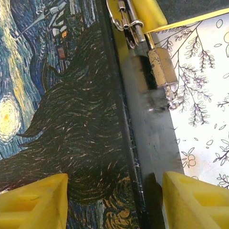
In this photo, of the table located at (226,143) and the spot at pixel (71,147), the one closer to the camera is the spot at pixel (71,147).
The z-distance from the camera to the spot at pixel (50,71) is 10.5 centimeters.
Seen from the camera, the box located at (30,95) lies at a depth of 11.2 centimeters.
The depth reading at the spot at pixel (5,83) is 12.4 centimeters.
